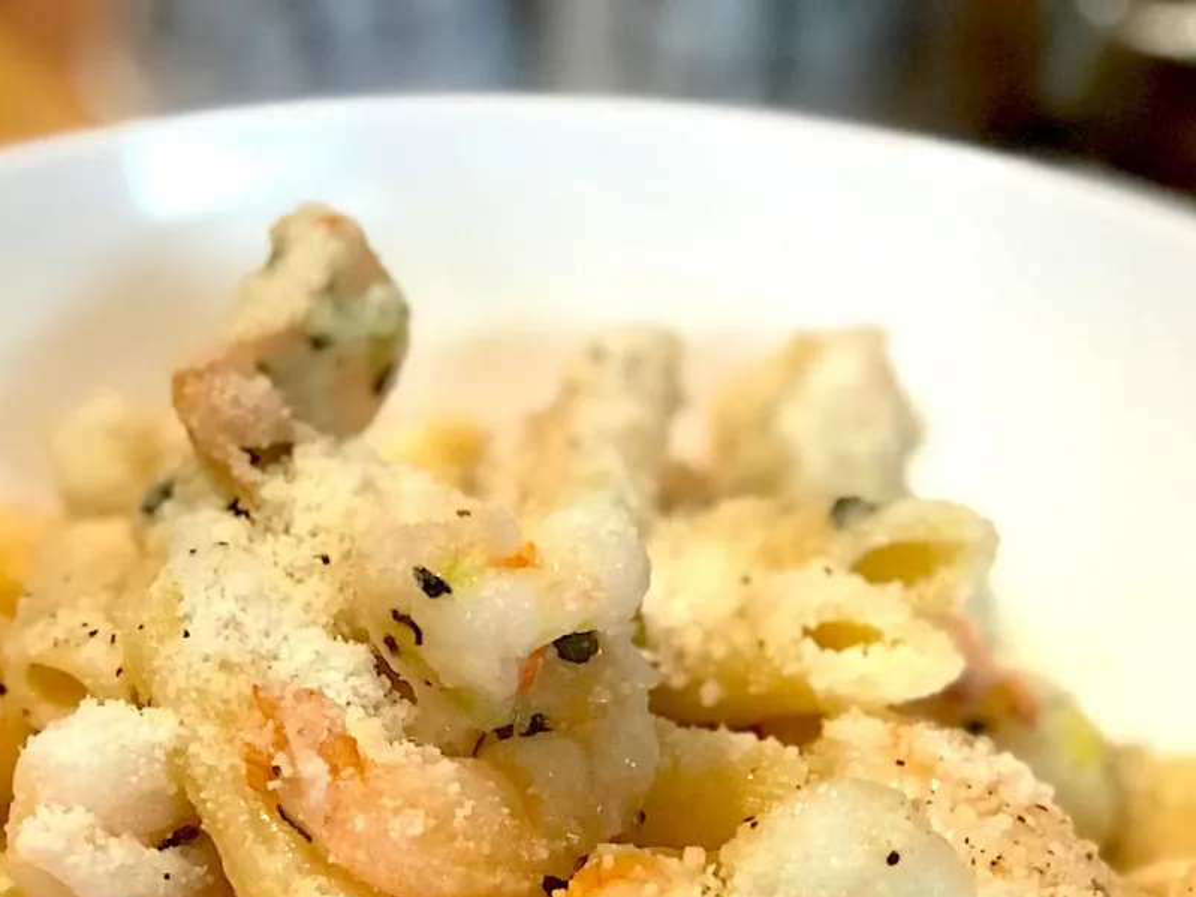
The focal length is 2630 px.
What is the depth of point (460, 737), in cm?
23.8
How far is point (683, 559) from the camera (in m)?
0.282
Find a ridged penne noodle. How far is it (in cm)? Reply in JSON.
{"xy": [289, 893], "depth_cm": 23.1}
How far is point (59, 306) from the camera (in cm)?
35.3
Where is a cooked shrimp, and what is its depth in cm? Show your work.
Position in the image: (424, 674)
Edge pixels: (181, 517), (630, 818)
Size in the image = sqrt((630 - 181)**2 + (818 - 517)**2) = 541 px
True size ~ 4.8 cm
Depth = focal length * true size / size in the image = 2630 * 4.8 / 541 = 23.3 cm
